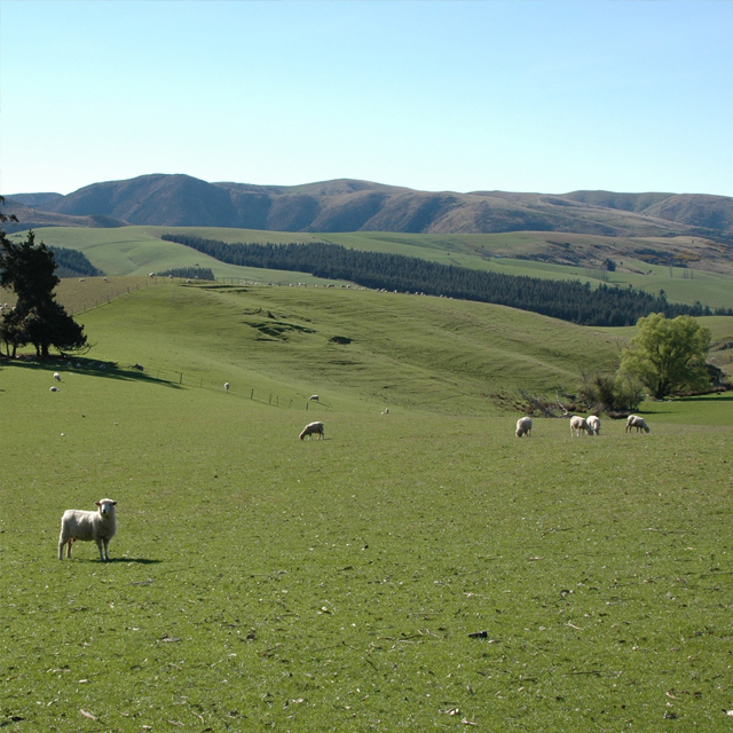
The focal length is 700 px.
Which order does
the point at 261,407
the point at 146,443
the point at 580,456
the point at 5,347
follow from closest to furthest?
the point at 580,456, the point at 146,443, the point at 261,407, the point at 5,347

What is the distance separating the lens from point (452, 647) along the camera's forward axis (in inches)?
535

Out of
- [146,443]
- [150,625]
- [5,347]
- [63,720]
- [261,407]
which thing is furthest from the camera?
[5,347]

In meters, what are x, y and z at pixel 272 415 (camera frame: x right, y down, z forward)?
(-7.07, 3.64, 52.12)

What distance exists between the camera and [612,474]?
27.2m

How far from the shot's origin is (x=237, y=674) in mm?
12500

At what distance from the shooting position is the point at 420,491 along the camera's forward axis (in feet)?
87.7

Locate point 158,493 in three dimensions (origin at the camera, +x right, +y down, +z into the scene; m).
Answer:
(-8.09, 4.92, 27.11)

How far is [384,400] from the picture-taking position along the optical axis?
261 feet

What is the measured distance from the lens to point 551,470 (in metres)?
28.6

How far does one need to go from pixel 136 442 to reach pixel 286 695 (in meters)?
28.0

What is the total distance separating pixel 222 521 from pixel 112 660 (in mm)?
10542

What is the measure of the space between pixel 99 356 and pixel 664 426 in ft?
183

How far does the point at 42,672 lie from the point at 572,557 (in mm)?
13204

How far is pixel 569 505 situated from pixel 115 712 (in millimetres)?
16937

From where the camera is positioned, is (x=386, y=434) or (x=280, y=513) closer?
(x=280, y=513)

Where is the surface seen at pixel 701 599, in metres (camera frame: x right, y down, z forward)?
(7.54, 5.24, 15.67)

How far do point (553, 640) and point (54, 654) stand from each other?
961cm

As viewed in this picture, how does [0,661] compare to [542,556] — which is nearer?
[0,661]

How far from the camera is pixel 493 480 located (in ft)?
91.6

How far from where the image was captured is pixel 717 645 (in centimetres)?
1346

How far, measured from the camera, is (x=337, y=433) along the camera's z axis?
4303cm

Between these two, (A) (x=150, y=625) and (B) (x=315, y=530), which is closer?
(A) (x=150, y=625)
